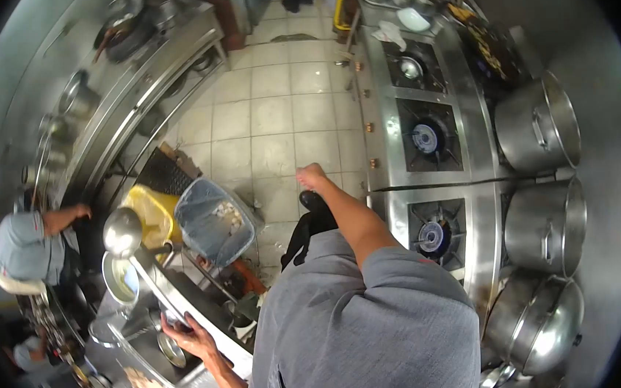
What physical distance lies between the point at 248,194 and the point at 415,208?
3.423 ft

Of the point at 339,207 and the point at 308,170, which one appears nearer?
the point at 339,207

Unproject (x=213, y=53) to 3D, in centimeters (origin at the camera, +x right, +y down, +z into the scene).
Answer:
(-74.5, -108.3, 137.4)

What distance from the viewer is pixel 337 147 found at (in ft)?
5.056

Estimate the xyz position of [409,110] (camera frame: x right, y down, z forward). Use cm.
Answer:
(39.8, -33.4, 80.2)

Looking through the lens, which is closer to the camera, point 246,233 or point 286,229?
point 246,233

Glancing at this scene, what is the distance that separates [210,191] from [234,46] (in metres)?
1.241

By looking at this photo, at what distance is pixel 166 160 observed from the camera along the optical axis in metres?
1.498

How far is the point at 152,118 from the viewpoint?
134.7cm

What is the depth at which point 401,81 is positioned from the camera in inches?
31.60

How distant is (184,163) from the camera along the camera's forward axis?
1.497 m

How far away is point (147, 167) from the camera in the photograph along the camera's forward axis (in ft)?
4.801

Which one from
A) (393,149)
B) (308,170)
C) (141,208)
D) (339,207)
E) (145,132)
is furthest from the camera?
(145,132)

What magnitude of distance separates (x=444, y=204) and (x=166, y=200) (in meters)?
1.757

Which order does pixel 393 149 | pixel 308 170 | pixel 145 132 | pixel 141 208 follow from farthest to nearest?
pixel 145 132 → pixel 141 208 → pixel 393 149 → pixel 308 170

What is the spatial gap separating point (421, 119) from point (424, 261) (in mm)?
751

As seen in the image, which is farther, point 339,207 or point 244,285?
point 244,285

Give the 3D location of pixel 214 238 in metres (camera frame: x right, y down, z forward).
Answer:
(-0.509, 0.240, 1.110)

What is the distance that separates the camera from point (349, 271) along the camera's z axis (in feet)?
1.352

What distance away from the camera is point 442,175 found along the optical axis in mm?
828

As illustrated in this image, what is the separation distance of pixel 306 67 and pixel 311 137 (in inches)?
24.09

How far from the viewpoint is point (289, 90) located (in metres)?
1.540

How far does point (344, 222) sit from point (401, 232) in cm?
38.6
